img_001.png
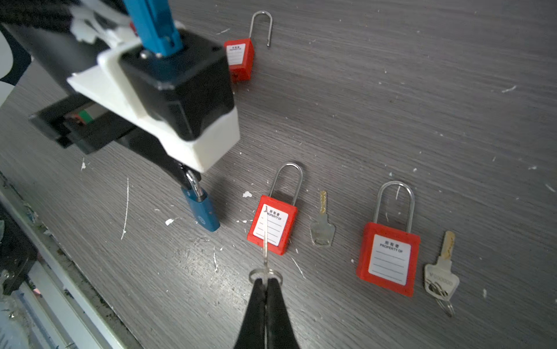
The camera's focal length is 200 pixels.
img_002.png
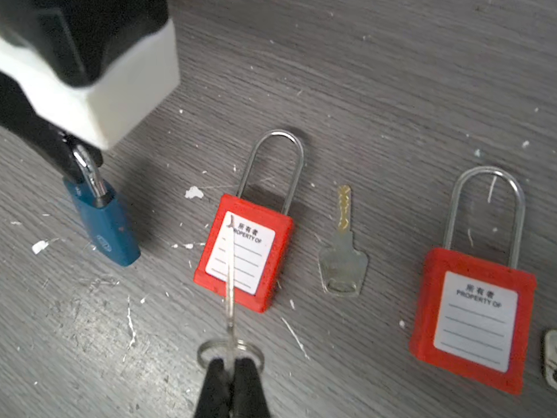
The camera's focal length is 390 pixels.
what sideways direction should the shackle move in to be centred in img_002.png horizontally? Left
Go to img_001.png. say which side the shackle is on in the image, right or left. Right
